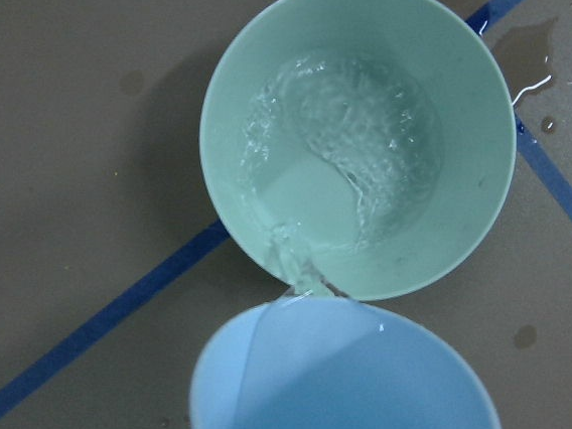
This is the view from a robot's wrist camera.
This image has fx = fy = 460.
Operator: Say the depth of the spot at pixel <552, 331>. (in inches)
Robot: 9.0 inches.
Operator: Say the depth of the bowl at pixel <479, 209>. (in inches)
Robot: 7.2 inches.
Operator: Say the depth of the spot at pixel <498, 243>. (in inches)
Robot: 8.9 inches.
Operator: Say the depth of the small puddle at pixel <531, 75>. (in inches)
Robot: 8.9 inches.
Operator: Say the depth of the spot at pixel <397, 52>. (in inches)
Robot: 7.9 inches.
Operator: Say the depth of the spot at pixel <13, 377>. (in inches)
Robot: 8.1 inches.
